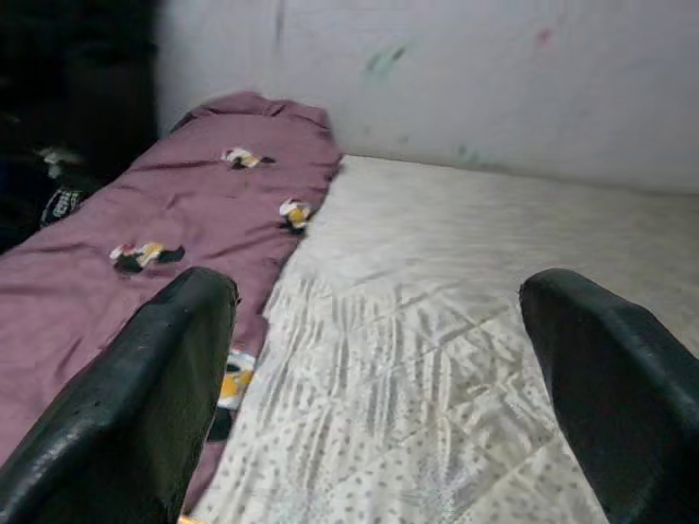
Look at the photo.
### distance from camera to the surface at [519, 391]? Use centimetres. Digits only.
56.6

### how far away is the surface at [336, 305] from the camera in this shot
Use centimetres. Digits only.
69.1

### the surface at [347, 414] further from lens than the surface at [394, 332]
No

### Quick one: depth of the surface at [57, 188]? Use centimetres. Digits only.
109.0

### Estimate depth: the surface at [452, 404]. Use centimetres. Digits only.
53.9

